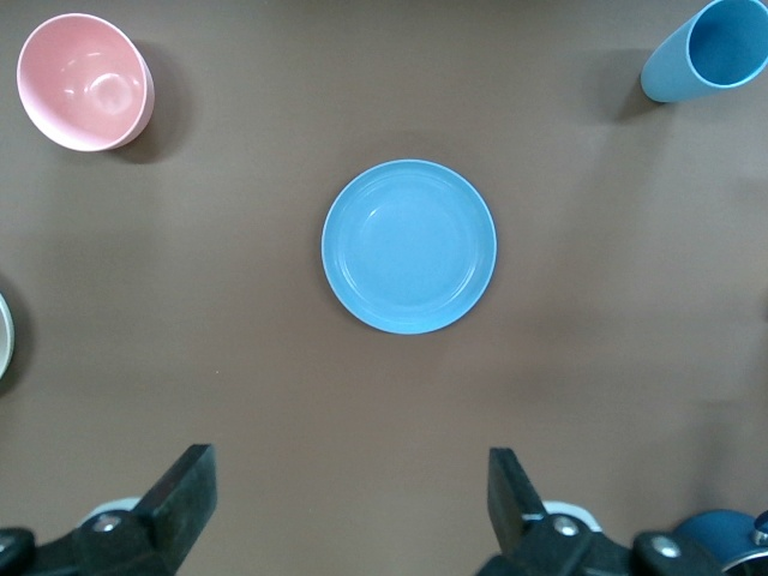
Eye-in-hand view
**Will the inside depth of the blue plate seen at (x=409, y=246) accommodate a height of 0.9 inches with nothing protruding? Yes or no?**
No

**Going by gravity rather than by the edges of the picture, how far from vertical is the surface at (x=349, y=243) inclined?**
80°

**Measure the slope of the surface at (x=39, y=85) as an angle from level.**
52°

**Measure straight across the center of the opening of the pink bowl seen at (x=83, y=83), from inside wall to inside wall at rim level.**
5.1 inches

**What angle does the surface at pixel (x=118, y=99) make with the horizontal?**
5°

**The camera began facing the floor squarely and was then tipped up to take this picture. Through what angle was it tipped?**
8°

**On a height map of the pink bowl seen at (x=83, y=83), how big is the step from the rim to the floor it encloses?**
1.6 inches

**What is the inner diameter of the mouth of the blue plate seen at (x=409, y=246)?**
7.4 inches

